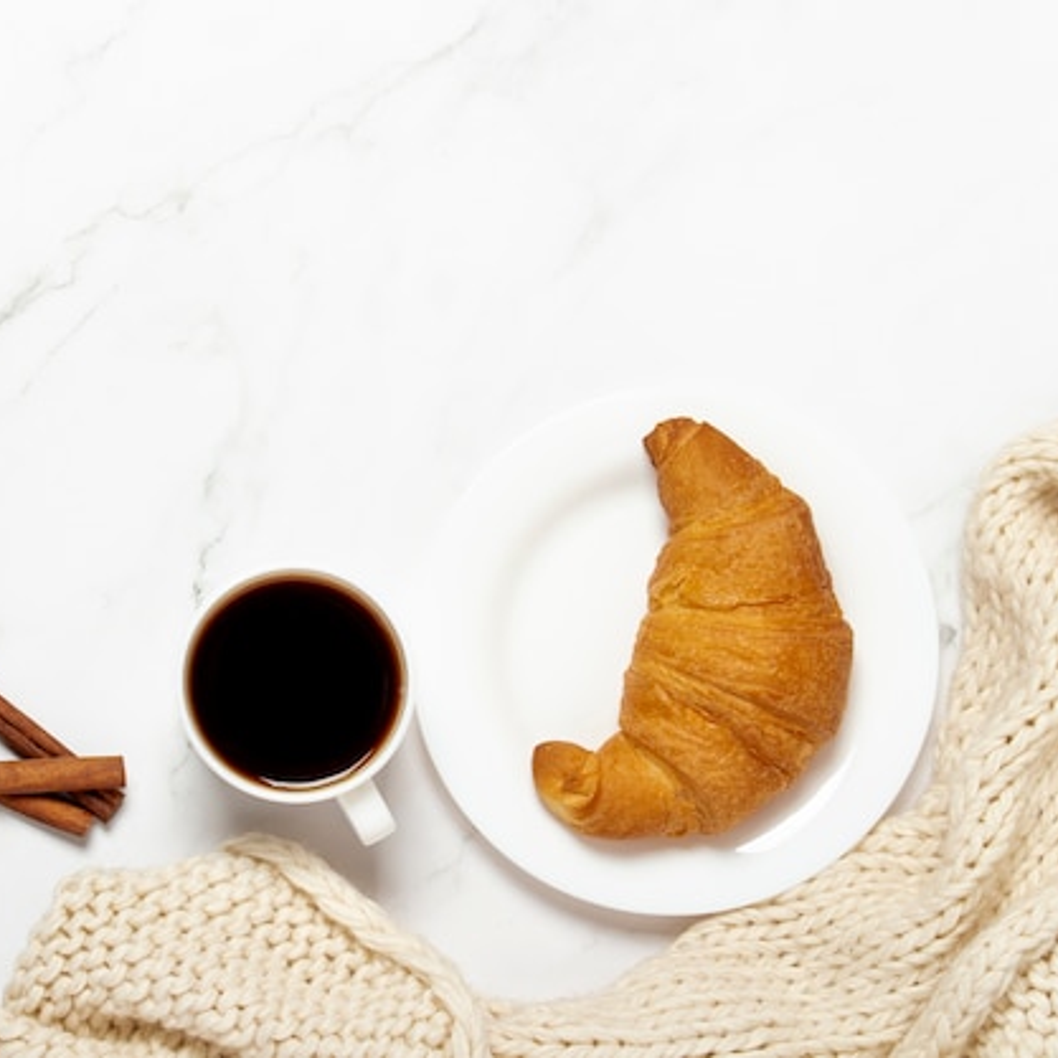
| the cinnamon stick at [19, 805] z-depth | 0.890 m |
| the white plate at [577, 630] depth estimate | 0.896 m |
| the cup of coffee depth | 0.845 m |
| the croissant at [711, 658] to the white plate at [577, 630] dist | 0.061 m |
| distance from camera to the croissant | 0.854 m |
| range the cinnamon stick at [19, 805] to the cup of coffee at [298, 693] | 0.124 m |
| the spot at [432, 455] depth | 0.905 m |
